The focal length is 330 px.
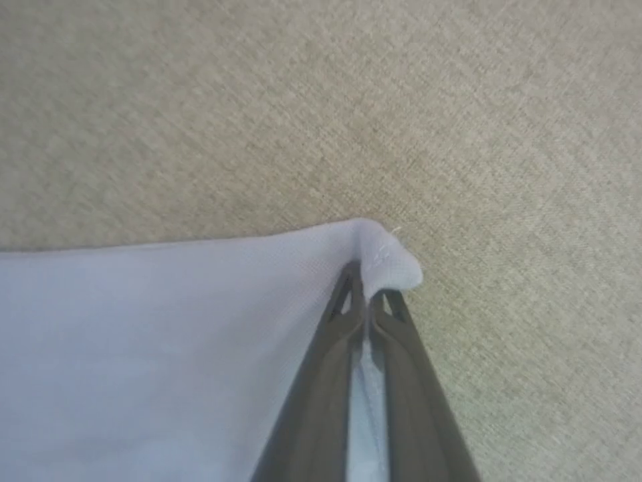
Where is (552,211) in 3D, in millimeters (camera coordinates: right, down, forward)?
(84, -11, 112)

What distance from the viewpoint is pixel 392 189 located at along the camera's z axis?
0.107 meters

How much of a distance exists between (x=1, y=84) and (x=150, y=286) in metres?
0.073

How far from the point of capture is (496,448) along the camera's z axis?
11.7cm

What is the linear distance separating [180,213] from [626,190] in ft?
0.523

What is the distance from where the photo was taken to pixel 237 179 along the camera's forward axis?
0.344ft

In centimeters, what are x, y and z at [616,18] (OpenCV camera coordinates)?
(11.0, -8.3, 10.8)

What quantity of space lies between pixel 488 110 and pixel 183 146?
100 mm

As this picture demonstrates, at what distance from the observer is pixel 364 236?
104mm

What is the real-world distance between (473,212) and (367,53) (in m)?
0.063

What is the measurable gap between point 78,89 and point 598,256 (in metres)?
0.183

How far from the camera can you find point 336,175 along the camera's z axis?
0.106m

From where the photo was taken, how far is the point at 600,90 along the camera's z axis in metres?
0.110

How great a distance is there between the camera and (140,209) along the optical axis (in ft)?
0.343

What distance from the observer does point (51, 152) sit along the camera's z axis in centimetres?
10.2

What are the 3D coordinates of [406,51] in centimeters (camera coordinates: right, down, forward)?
(2.8, -6.2, 10.5)

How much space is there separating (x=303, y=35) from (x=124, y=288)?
94 millimetres

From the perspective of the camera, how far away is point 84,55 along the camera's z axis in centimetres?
10.0
